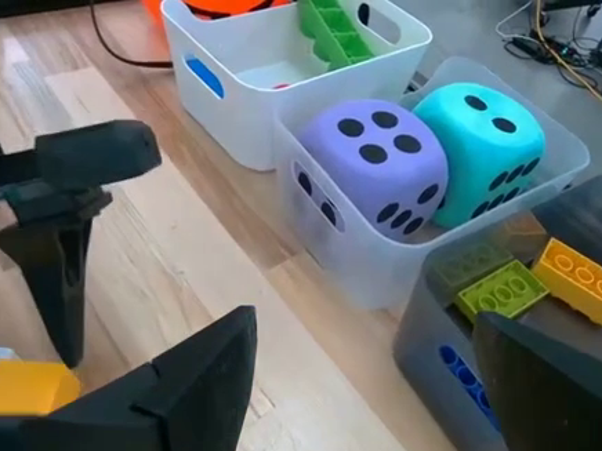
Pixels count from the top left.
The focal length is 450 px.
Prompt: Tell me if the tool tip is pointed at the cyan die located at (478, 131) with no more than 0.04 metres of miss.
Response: Nope.

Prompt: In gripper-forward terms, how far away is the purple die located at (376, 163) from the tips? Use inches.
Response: 7

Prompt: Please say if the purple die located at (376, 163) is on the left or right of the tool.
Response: right

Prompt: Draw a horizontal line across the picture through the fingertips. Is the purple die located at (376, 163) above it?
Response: Yep.

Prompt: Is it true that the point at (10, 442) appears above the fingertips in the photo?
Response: Nope.

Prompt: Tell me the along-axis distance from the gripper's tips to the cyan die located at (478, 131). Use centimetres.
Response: 21

